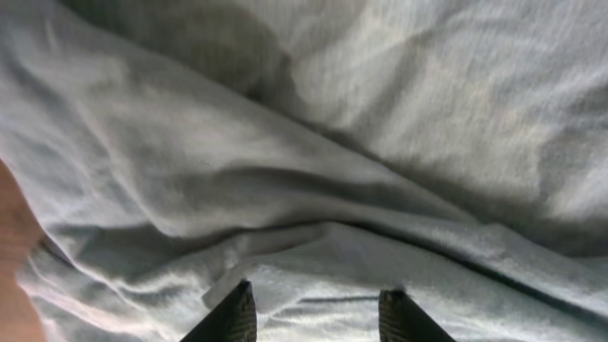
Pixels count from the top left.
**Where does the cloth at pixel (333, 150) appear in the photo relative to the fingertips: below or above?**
Above.

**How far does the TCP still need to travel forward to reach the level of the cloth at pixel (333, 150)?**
Approximately 0.016 m.

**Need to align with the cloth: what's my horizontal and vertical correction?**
Right by 0.005 m, up by 0.040 m.

